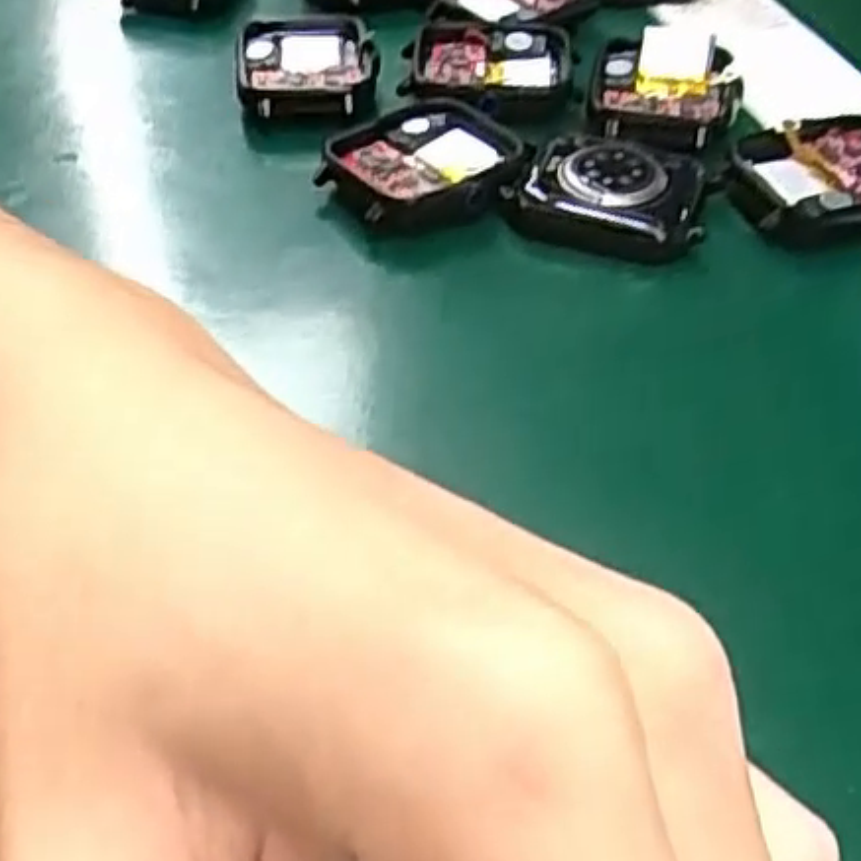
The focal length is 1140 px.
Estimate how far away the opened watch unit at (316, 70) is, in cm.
31.4
